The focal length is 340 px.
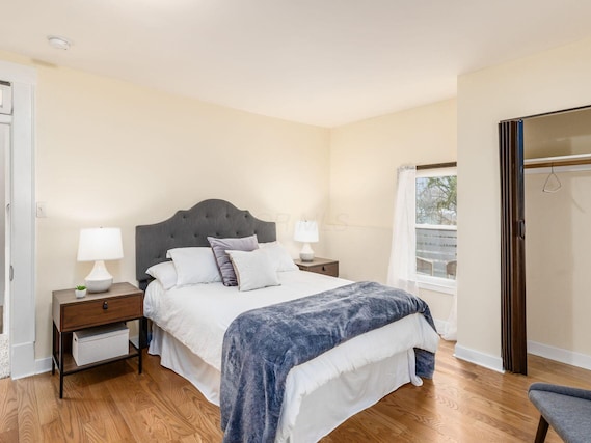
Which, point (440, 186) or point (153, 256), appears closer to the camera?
point (153, 256)

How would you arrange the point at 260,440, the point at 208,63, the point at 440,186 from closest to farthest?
1. the point at 260,440
2. the point at 208,63
3. the point at 440,186

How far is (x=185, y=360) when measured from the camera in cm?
261

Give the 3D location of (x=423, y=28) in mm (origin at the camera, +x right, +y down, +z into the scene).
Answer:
(828, -1257, 2237)

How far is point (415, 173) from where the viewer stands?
154 inches

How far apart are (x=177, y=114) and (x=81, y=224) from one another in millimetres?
1393

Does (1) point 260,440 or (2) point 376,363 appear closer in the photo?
(1) point 260,440

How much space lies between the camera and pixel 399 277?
397 centimetres

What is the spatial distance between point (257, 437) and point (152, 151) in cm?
263

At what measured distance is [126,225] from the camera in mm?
3083

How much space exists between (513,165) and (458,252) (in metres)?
0.86

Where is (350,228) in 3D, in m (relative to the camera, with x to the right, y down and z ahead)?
(0.74, 0.10, 4.63)

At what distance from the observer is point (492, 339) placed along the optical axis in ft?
9.51

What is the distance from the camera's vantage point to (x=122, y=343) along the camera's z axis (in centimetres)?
260

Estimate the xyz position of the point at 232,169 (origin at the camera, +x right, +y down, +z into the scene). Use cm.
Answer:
(-73, -59, 384)

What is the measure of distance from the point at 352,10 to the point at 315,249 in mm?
3251

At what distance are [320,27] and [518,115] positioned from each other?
173cm

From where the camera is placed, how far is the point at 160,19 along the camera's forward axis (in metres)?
2.06

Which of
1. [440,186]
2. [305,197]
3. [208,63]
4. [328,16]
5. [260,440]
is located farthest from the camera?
[305,197]

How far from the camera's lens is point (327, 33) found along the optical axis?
2.28 metres

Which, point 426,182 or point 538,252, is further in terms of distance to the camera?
point 426,182

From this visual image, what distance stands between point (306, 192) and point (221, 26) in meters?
2.69

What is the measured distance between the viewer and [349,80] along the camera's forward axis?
3086 millimetres
